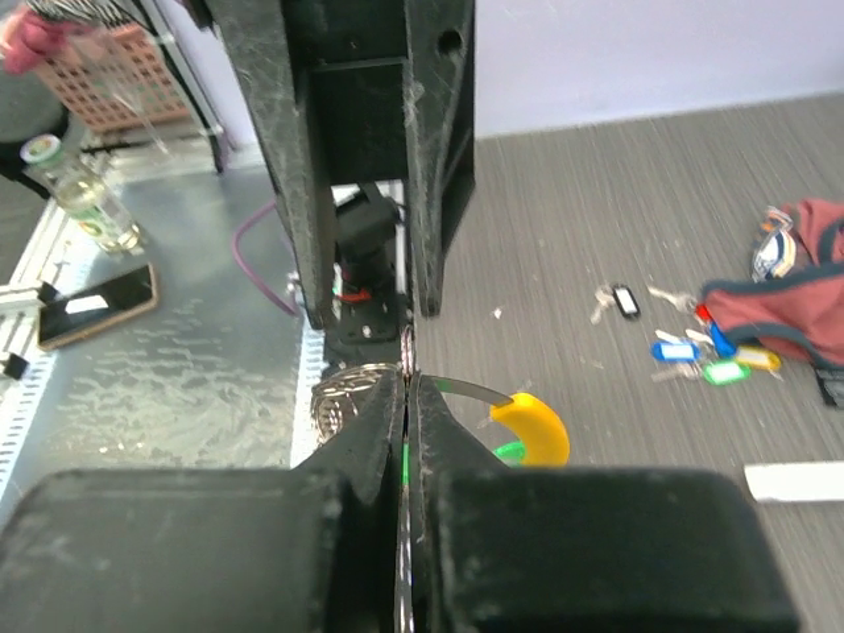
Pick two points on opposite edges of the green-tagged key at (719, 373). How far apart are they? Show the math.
Actual size ≈ 4.9 cm
Opposite edges: (703, 376), (750, 368)
Apparent size = √((750 − 703)² + (376 − 368)²) = 48 px
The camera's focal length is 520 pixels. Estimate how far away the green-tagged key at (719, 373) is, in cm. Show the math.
Distance from the camera = focal length × actual size ÷ apparent size = 520 × 4.9 ÷ 48 = 53.1 cm
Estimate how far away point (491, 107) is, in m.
0.815
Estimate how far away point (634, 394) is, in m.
0.539
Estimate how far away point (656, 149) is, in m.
0.728
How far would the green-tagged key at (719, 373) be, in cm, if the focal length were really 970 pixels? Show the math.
Distance from the camera = focal length × actual size ÷ apparent size = 970 × 4.9 ÷ 48 = 99.0 cm
